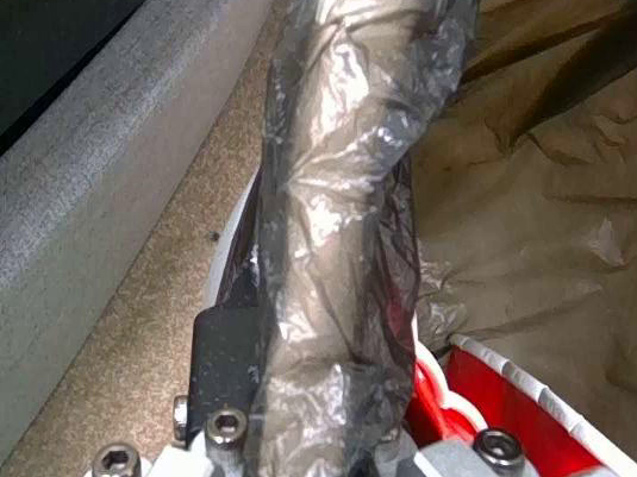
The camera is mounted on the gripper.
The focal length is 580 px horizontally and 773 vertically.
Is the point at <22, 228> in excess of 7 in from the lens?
yes
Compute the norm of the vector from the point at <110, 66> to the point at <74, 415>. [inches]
The point at <110, 66> and the point at <74, 415> sit about 8.6 in from each other.
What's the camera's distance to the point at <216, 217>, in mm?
The point at <216, 217> lies at roughly 582 mm from the camera.
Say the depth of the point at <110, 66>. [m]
Along the camera's viewing axis, the point at <110, 66> is 0.405 m out.
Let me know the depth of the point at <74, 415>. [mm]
Looking through the camera, the point at <74, 415> is about 458 mm away.
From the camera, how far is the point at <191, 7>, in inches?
The distance between the lens and the point at <191, 7> is 18.3 in.
